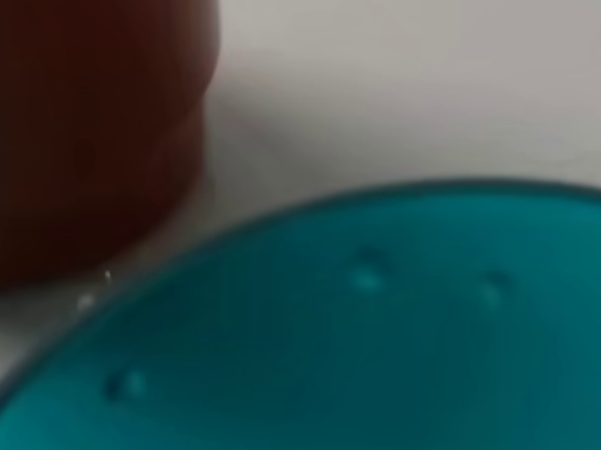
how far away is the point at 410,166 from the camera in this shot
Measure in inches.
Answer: 9.5
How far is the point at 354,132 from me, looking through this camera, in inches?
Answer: 9.7
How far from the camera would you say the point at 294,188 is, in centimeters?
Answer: 23.8
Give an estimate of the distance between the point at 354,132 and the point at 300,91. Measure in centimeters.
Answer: 1.5
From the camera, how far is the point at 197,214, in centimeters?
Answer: 23.5
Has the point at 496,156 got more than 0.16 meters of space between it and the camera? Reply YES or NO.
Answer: YES
